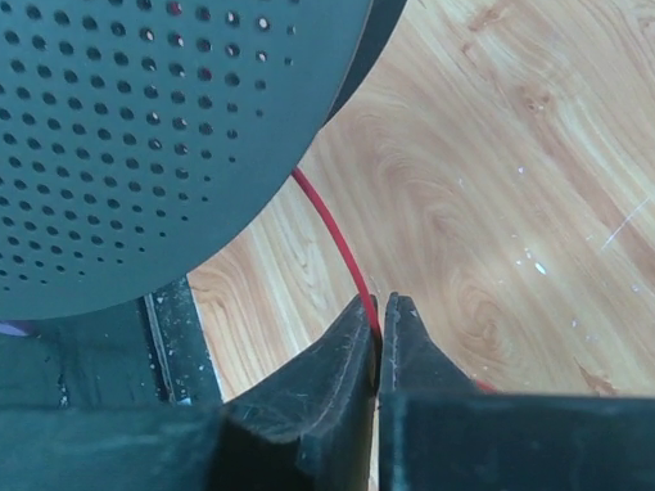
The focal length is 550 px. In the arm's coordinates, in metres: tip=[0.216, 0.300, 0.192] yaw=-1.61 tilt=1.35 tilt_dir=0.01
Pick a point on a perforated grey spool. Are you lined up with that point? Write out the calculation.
Perforated grey spool: at (103, 75)
Where the gripper would land if lowered straight down: (458, 418)
Error right in the picture ≈ -0.027 m
Error up in the picture ≈ 0.015 m
Picture right, in the arm's axes = (cos(yaw), sin(yaw)) = (cos(-1.61), sin(-1.61)) = (-0.039, -0.999)
Picture up, in the arm's axes = (-sin(yaw), cos(yaw)) = (0.999, -0.039)
Move = error right × picture right + error up × picture up = -0.027 × (-0.039, -0.999) + 0.015 × (0.999, -0.039) = (0.016, 0.026) m
Goal = tip + move = (0.216, 0.300) + (0.016, 0.026) = (0.232, 0.326) m
Distance to move = √(0.016² + 0.026²) = 0.031 m
Lined up (within 0.02 m)? 0.031 ≥ 0.02, so no
